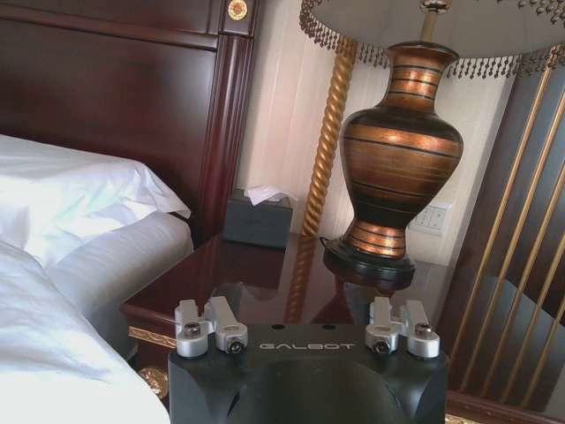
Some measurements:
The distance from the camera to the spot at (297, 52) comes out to 36.6 inches.
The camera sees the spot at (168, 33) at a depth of 34.1 inches.
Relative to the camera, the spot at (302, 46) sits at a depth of 36.4 inches.
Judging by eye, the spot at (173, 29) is 34.1 inches from the camera.
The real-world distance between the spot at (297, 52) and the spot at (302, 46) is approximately 0.8 inches.
